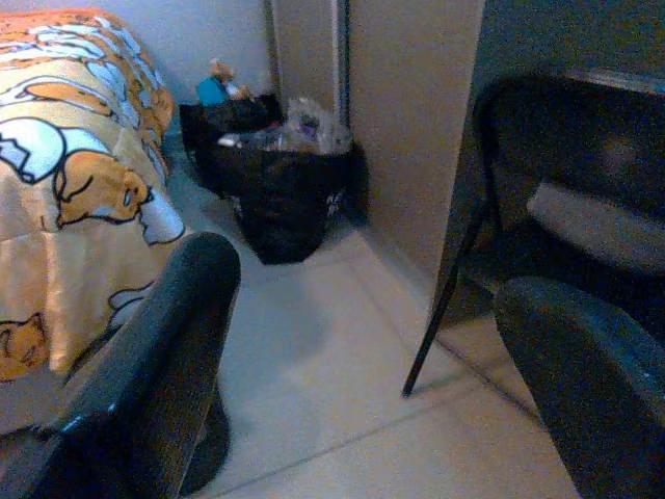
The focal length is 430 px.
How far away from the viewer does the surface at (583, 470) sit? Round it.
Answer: It's about 8 cm away.
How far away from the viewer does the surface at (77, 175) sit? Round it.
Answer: It's about 66 cm away.
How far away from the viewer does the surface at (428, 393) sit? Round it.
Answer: It's about 97 cm away.
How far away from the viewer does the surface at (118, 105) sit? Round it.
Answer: It's about 94 cm away.
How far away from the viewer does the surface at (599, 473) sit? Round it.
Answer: It's about 7 cm away.
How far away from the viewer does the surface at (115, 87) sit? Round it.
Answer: It's about 102 cm away.
